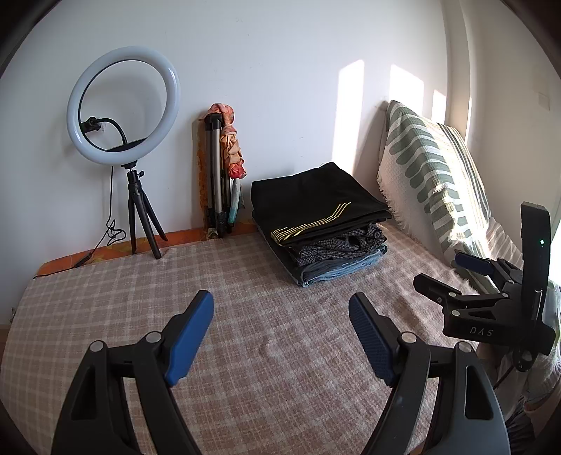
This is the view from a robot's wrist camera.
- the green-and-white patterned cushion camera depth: 0.51 m
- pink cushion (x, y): not visible
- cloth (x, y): (232, 148)
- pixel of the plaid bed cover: (140, 298)
